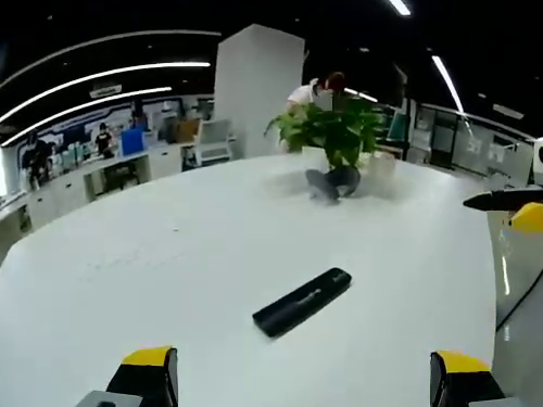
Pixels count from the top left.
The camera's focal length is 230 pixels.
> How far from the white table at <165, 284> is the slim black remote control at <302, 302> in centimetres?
Roughly 21.3 cm.
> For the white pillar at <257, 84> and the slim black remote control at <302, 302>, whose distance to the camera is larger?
The white pillar.
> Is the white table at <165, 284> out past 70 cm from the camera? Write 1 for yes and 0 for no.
0
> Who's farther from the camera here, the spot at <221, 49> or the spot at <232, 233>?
The spot at <221, 49>.
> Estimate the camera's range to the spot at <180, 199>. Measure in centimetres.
Roughly 67.2 cm.
